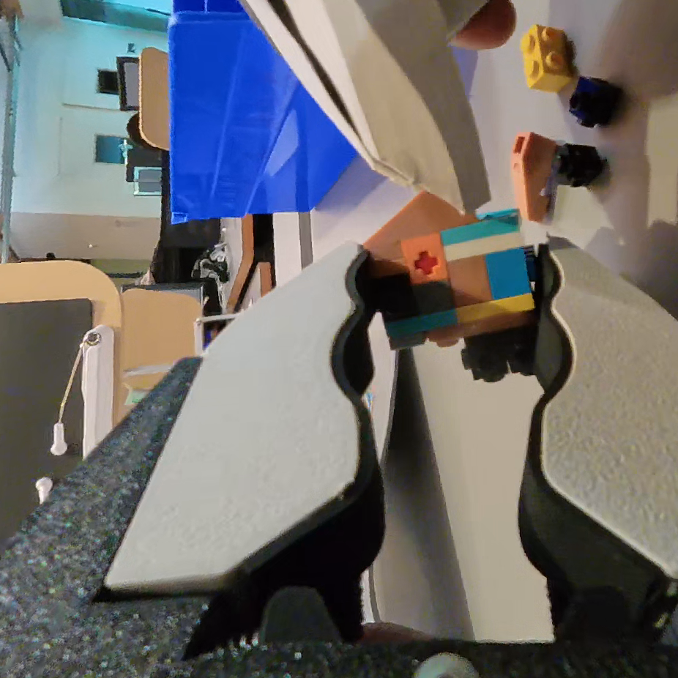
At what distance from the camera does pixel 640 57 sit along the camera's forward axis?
125 mm

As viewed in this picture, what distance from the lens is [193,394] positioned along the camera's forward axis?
93 millimetres

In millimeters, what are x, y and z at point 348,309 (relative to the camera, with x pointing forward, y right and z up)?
(105, 3, 6)

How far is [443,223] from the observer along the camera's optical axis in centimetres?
11.8

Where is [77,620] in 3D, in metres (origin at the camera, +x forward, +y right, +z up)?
(0.068, -0.024, -0.027)

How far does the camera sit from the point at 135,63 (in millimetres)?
2585

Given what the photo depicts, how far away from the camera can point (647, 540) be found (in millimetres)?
62

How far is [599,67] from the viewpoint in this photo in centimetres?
13.9

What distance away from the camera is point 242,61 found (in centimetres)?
22.9

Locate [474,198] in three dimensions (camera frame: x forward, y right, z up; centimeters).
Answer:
(10.7, 2.7, 2.7)

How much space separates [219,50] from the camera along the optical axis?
218 millimetres

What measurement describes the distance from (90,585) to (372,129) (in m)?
0.08

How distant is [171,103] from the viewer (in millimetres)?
262
